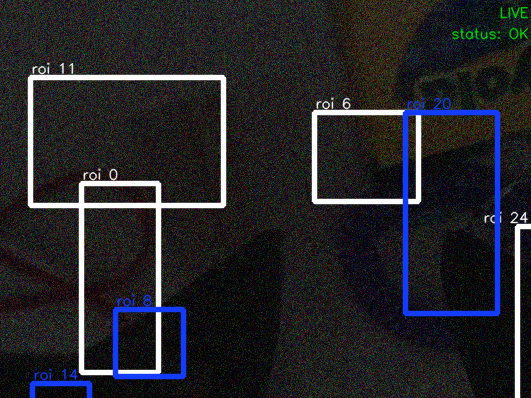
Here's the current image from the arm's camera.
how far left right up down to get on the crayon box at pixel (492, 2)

Right by 2.7 cm, up by 4.9 cm.

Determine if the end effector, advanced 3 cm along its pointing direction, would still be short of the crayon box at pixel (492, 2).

No.

